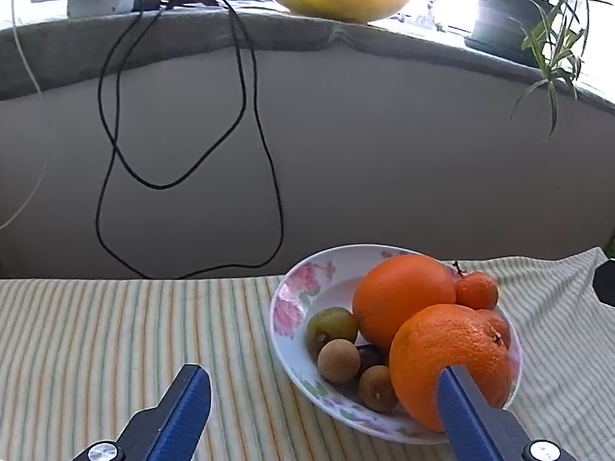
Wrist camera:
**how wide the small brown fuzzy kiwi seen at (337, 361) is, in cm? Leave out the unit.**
2.6

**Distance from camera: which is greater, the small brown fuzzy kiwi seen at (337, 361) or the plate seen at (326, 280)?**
plate

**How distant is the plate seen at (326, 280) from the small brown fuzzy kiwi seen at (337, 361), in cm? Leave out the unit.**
8.7

